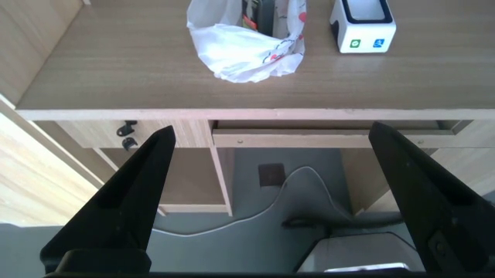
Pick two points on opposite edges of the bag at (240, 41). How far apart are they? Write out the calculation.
True span ≈ 19.7 cm
Endpoints: (193, 41), (303, 41)
Apparent span = 303 − 193 = 110 px
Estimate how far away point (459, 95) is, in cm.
44.2
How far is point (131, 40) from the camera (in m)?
0.521
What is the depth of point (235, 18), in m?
0.521
